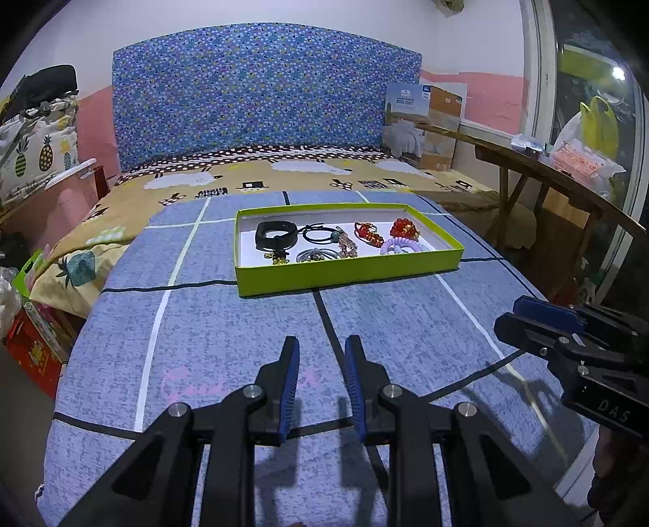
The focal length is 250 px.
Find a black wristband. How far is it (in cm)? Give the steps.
Pixel: (280, 242)
Opposite edges: (255, 236), (297, 236)
Size in the image = 297 - 255 = 42 px
Real size ≈ 5.2 cm
Depth = focal length × real size / size in the image = 250 × 5.2 / 42 = 31.0 cm
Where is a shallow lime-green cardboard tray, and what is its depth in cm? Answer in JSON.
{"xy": [307, 275], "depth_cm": 23.5}
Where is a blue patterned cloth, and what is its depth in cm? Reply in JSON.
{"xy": [224, 86], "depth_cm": 98.4}
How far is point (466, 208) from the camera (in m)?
0.74
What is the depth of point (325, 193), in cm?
49.1
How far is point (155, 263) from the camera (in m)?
0.27
